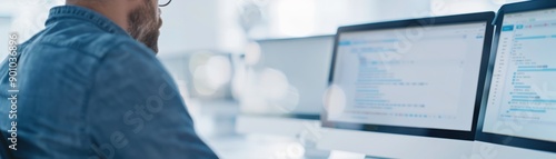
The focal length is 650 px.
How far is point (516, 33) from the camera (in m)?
1.730
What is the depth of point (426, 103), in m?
1.908
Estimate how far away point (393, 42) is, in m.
2.020
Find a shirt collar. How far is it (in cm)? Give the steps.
Location: (83, 16)
Opposite edges: (50, 9), (127, 32)
Apparent size = sqrt((127 - 50)^2 + (32 - 9)^2) = 80 px
Real size ≈ 19.2 cm
Distance from the camera = focal length * real size / apparent size = 650 * 19.2 / 80 = 156.0 cm
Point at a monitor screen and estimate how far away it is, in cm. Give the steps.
Location: (409, 76)
Opposite edges: (333, 85), (480, 67)
Apparent size = sqrt((480 - 333)^2 + (85 - 67)^2) = 148 px
Real size ≈ 45.1 cm
Distance from the camera = focal length * real size / apparent size = 650 * 45.1 / 148 = 198.1 cm
